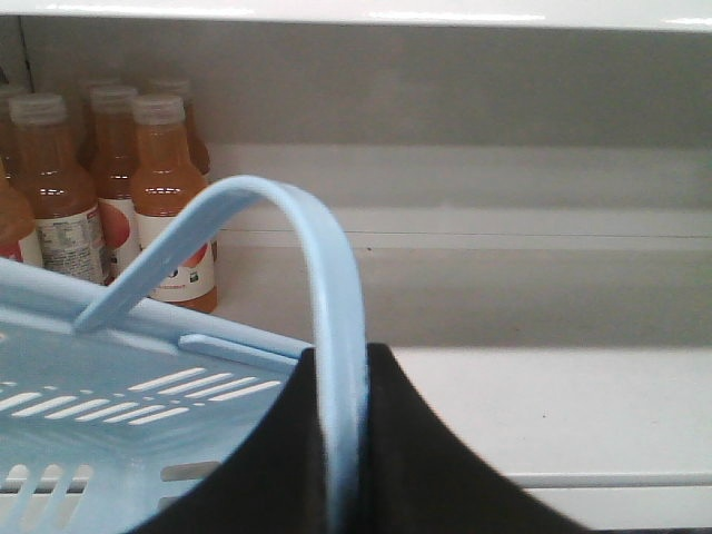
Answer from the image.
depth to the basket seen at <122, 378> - 18.5 centimeters
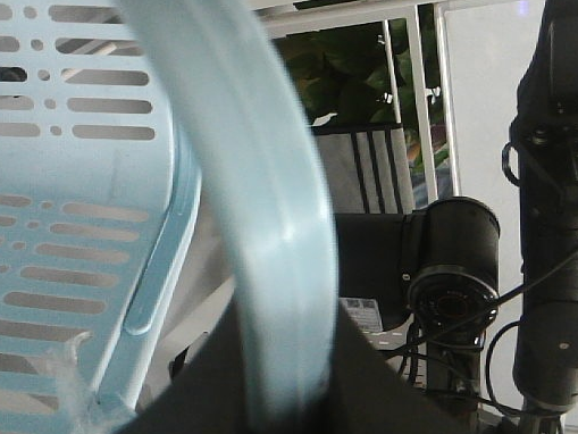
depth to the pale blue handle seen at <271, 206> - 7.1 centimeters
